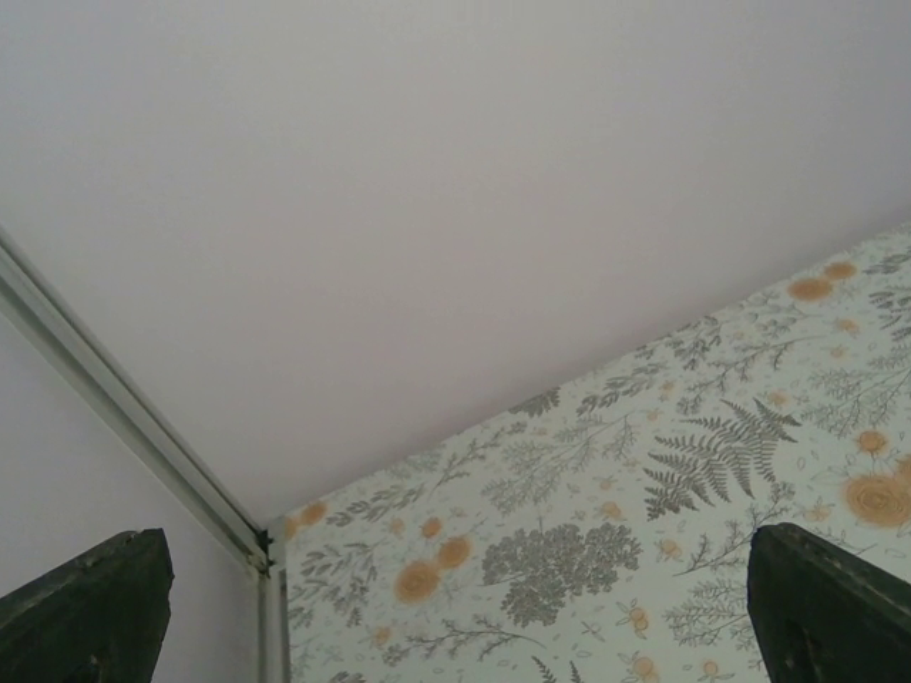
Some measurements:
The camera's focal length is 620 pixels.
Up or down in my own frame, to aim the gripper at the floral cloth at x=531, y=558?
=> down
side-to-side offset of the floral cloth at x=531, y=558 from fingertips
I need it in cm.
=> 6.7 right
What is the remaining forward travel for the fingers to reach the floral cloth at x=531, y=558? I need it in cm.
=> 31.5
